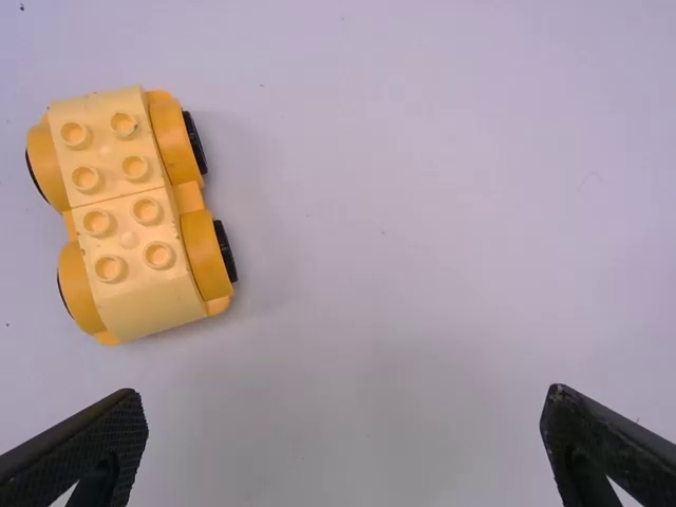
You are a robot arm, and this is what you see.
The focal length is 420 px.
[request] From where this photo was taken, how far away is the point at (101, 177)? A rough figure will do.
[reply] 14 centimetres
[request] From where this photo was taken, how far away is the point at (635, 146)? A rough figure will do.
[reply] 23 centimetres
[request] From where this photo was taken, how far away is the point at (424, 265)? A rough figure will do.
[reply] 20 centimetres
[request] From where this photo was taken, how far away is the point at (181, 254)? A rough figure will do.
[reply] 14 centimetres
